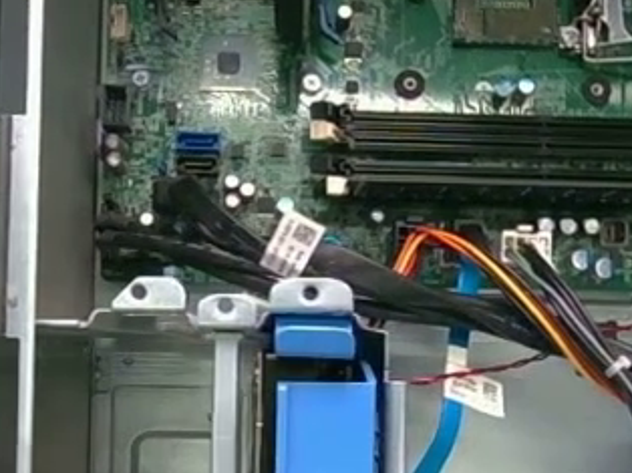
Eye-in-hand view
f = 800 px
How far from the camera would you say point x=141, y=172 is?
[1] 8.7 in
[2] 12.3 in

2

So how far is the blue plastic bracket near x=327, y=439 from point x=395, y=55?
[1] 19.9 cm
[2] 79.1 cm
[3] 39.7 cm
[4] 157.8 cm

1

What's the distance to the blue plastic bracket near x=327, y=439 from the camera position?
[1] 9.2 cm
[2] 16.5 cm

2

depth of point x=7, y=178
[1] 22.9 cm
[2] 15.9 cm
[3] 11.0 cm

2

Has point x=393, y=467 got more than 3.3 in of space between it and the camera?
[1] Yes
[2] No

1

